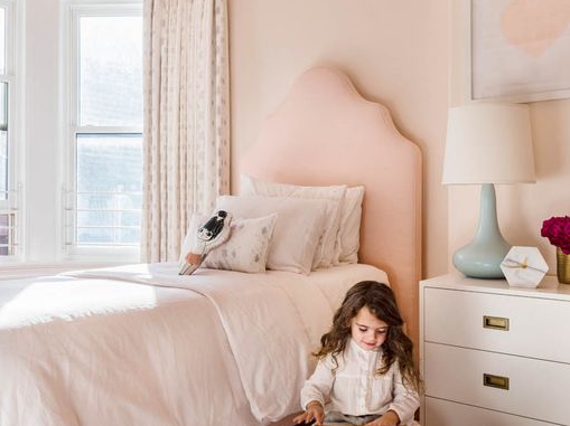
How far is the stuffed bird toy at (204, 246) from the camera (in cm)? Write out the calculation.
Opposite edges: (231, 217), (178, 271)
True size ≈ 31.8 cm
Apparent size = √((231 - 178)² + (271 - 217)²) = 76 px
Focal length ≈ 630 px
Depth = focal length × true size / apparent size = 630 × 31.8 / 76 = 263.6 cm
